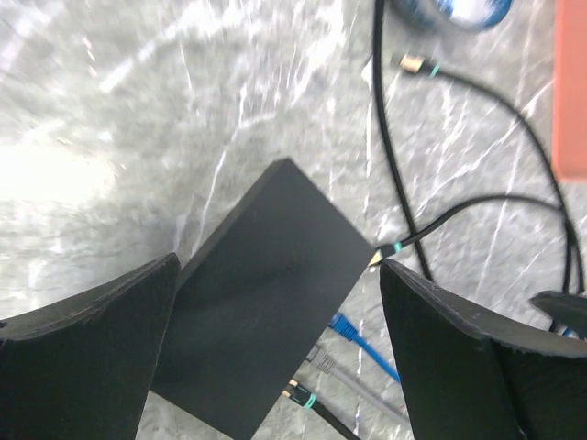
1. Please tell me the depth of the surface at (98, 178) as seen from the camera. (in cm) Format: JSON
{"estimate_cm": 20.5}
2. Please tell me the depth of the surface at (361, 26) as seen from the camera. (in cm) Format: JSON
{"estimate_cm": 28.7}
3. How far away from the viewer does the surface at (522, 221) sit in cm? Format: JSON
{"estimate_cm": 39.4}
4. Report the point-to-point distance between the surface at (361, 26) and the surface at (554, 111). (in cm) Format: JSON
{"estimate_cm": 28.5}
